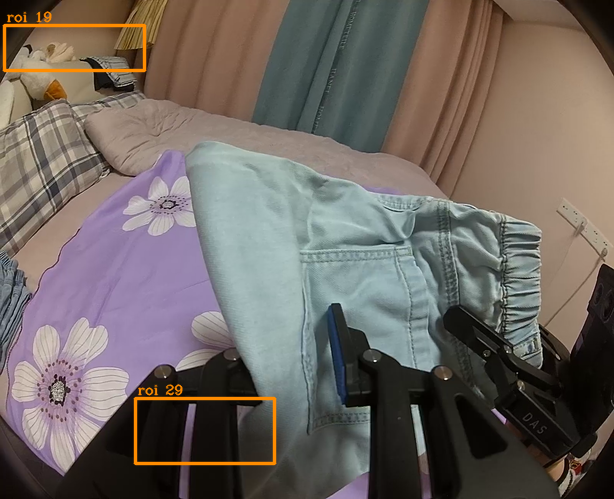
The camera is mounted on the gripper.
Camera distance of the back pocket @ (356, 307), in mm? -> 137 mm
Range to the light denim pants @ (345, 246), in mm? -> 147 mm
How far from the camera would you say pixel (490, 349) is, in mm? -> 101 mm
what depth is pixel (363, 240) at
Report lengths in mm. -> 151 mm
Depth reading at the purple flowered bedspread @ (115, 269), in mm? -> 302 mm
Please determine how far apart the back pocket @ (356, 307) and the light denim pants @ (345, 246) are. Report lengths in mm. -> 39 mm
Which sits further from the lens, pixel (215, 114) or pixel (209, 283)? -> pixel (215, 114)
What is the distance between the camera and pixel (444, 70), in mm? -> 924 mm
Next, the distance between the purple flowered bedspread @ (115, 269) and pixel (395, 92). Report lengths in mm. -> 1460 mm
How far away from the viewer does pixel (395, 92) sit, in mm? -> 1060 mm
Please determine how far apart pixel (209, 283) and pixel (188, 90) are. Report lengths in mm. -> 1243 mm
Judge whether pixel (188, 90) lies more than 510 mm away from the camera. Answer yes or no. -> yes
